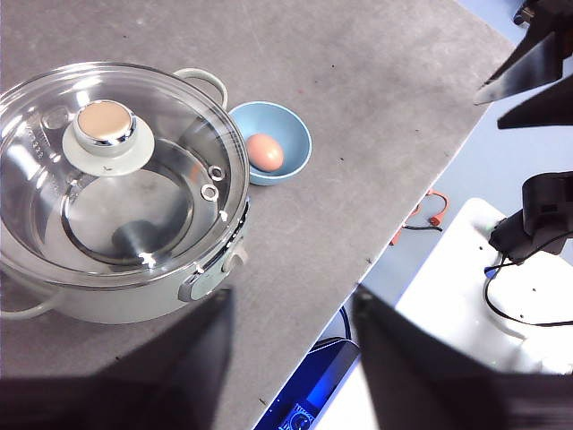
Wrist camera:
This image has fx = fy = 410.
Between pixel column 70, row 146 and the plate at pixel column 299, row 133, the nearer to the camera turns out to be pixel column 70, row 146.
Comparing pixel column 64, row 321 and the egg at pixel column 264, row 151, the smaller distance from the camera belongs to pixel column 64, row 321.
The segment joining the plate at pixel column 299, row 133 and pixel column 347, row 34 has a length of 11.3 inches.
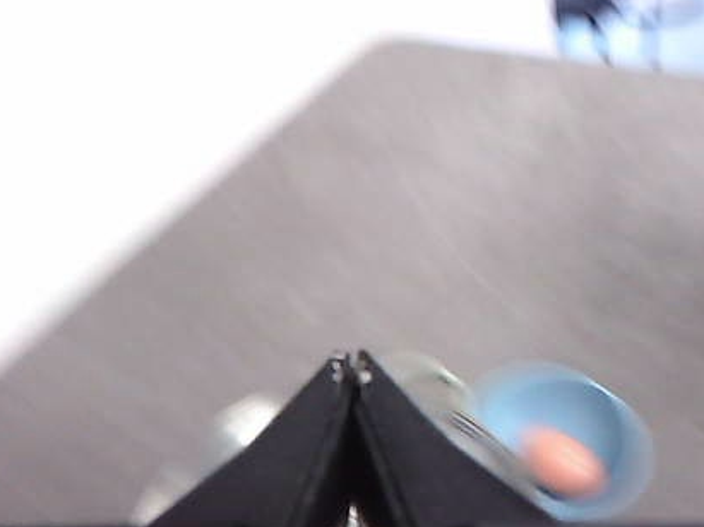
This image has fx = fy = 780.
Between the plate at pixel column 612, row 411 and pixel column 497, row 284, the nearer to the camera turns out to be the plate at pixel column 612, row 411.
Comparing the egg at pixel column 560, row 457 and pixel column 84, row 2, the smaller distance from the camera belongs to the egg at pixel column 560, row 457.
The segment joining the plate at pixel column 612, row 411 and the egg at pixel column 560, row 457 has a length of 2.0 inches.
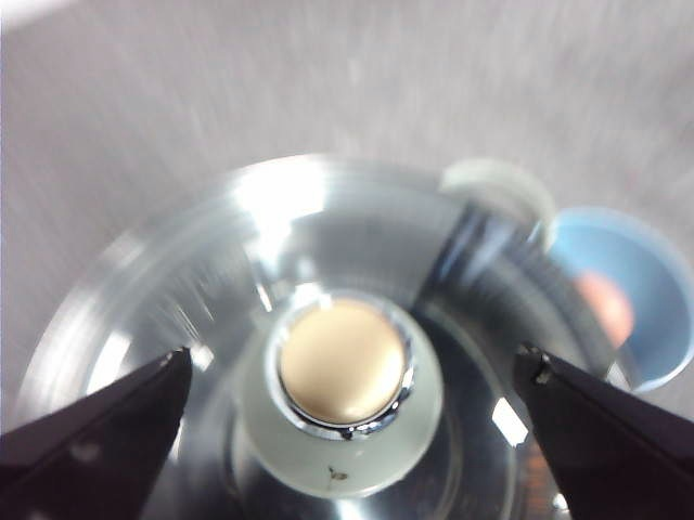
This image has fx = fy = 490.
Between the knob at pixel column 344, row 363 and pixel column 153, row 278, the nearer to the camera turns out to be the knob at pixel column 344, row 363.
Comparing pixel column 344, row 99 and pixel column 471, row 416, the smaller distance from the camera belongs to pixel column 471, row 416.
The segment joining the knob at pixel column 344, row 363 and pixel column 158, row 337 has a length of 4.8 inches.
